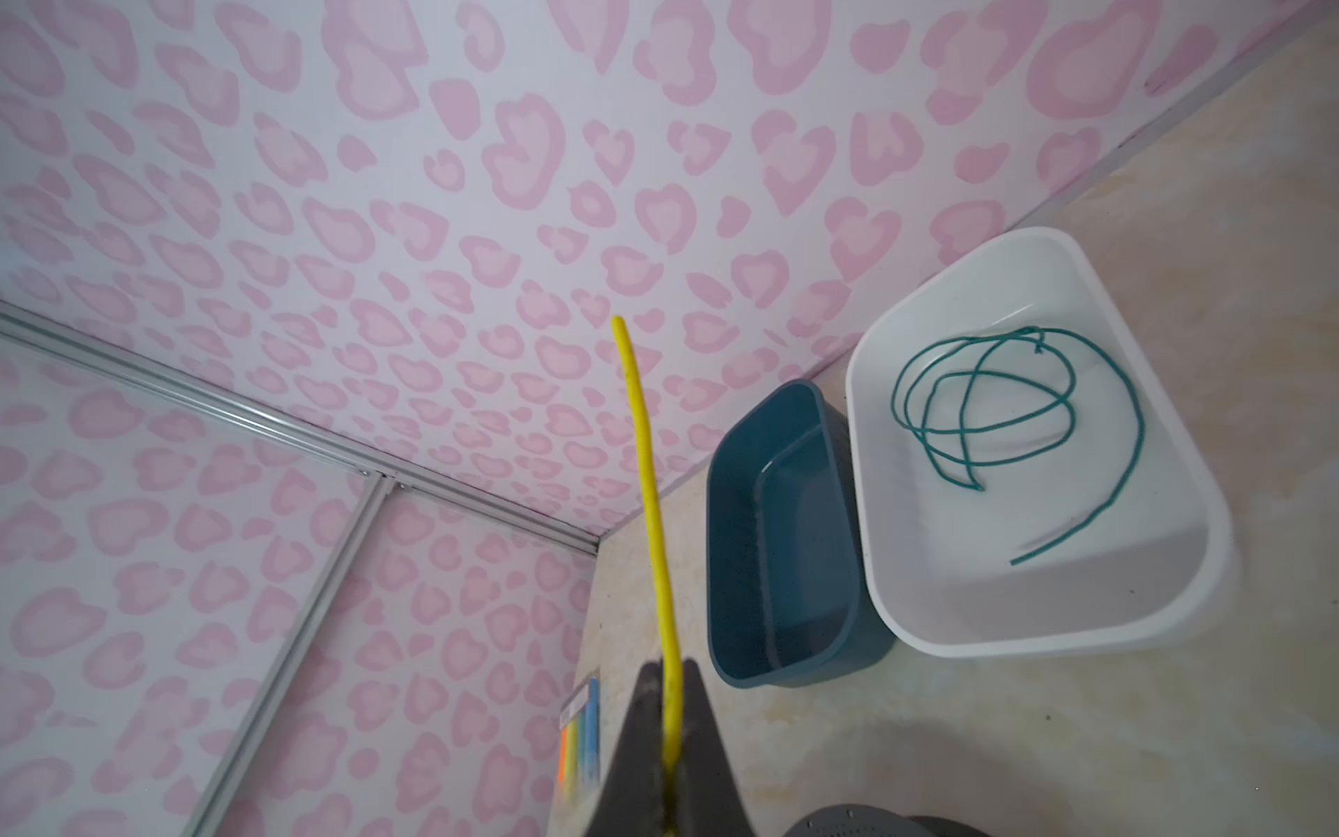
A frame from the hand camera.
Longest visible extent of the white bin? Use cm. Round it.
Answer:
25 cm.
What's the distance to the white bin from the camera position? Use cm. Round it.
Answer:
24 cm.
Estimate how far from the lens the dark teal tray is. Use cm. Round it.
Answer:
41 cm.
